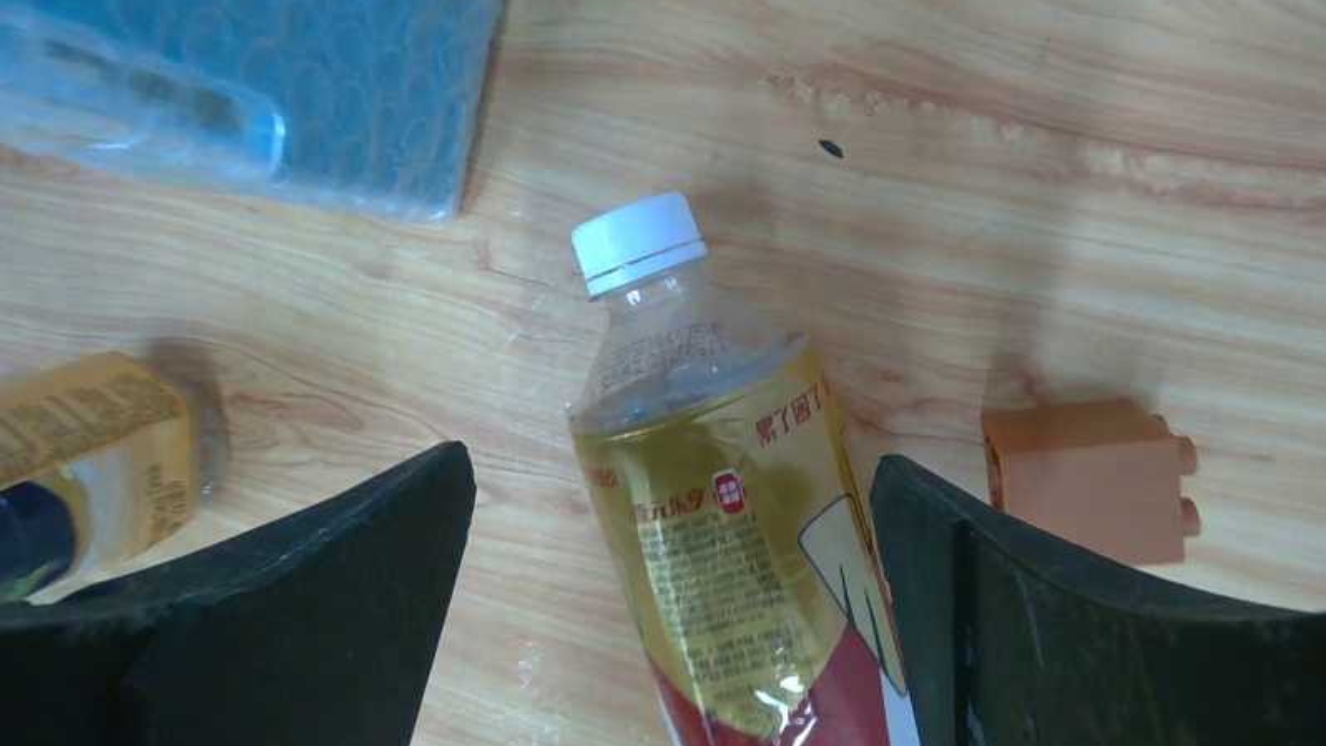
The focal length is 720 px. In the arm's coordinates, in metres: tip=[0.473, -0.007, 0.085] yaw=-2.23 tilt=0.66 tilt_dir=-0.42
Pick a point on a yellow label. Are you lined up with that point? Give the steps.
Yellow label: at (736, 522)
Going straight down, the gripper lands at: (673, 458)
Offset right in the picture ≈ 0.013 m
Offset up in the picture ≈ -0.014 m
Picture right, in the arm's axes = (cos(yaw), sin(yaw)) = (cos(-2.23), sin(-2.23)) = (-0.612, -0.790)
Picture up, in the arm's axes = (-sin(yaw), cos(yaw)) = (0.790, -0.612)
Move = offset right × picture right + offset up × picture up = 0.013 × (-0.612, -0.790) + (-0.014) × (0.790, -0.612) = (-0.019, -0.002) m
Target = tip + move = (0.473, -0.007) + (-0.019, -0.002) = (0.454, -0.009) m
Length of the move = √((-0.019)² + (-0.002)²) = 0.019 m
Lined up (within 0.02 m)? 0.019 < 0.02, so yes
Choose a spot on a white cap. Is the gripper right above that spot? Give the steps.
White cap: at (638, 240)
Going straight down, the gripper lands at: (673, 458)
Offset right in the picture ≈ -0.012 m
Offset up in the picture ≈ 0.045 m
Picture right, in the arm's axes = (cos(yaw), sin(yaw)) = (cos(-2.23), sin(-2.23)) = (-0.612, -0.790)
Picture up, in the arm's axes = (-sin(yaw), cos(yaw)) = (0.790, -0.612)
Move = offset right × picture right + offset up × picture up = -0.012 × (-0.612, -0.790) + 0.045 × (0.790, -0.612) = (0.043, -0.018) m
Target = tip + move = (0.473, -0.007) + (0.043, -0.018) = (0.516, -0.025) m
Length of the move = √(0.043² + (-0.018)²) = 0.047 m
Lined up (within 0.02 m)? 0.047 ≥ 0.02, so no
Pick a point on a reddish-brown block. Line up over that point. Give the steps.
Reddish-brown block: at (1089, 461)
Going straight down, the gripper lands at: (673, 458)
Offset right in the picture ≈ 0.091 m
Offset up in the picture ≈ -0.005 m
Picture right, in the arm's axes = (cos(yaw), sin(yaw)) = (cos(-2.23), sin(-2.23)) = (-0.612, -0.790)
Picture up, in the arm's axes = (-sin(yaw), cos(yaw)) = (0.790, -0.612)
Move = offset right × picture right + offset up × picture up = 0.091 × (-0.612, -0.790) + (-0.005) × (0.790, -0.612) = (-0.060, -0.069) m
Target = tip + move = (0.473, -0.007) + (-0.060, -0.069) = (0.413, -0.076) m
Length of the move = √((-0.060)² + (-0.069)²) = 0.091 m
Lined up already (within 0.02 m)? 0.091 ≥ 0.02, so no
